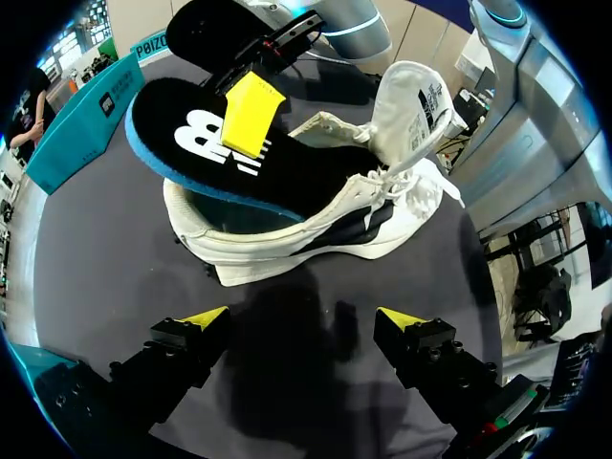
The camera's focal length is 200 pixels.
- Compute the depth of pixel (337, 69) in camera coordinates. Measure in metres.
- around 0.387m
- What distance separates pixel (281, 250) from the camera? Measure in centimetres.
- around 13.6cm
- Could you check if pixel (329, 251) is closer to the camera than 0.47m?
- yes
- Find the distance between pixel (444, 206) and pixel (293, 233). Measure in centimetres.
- around 25.9cm
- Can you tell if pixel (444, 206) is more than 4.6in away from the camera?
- yes
